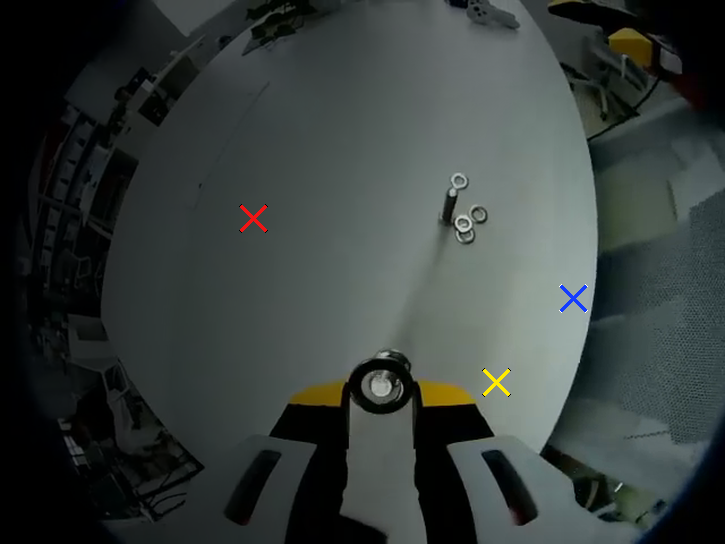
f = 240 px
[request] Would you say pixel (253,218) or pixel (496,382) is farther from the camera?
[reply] pixel (253,218)
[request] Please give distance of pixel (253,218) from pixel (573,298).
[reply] ~39.9 centimetres
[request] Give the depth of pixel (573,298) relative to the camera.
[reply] ~19.9 centimetres
